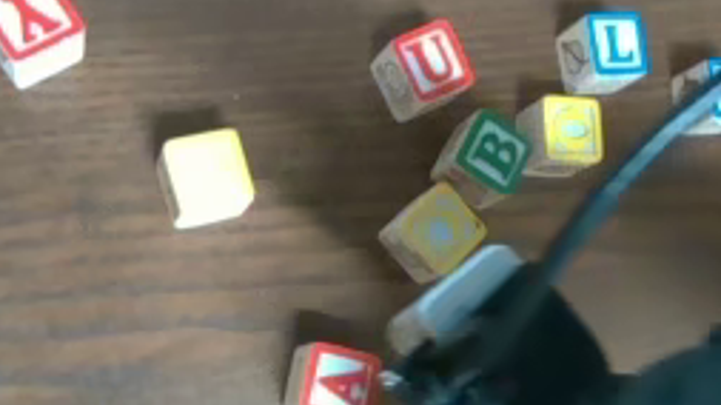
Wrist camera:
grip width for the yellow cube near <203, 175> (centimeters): 3
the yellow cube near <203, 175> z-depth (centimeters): 36
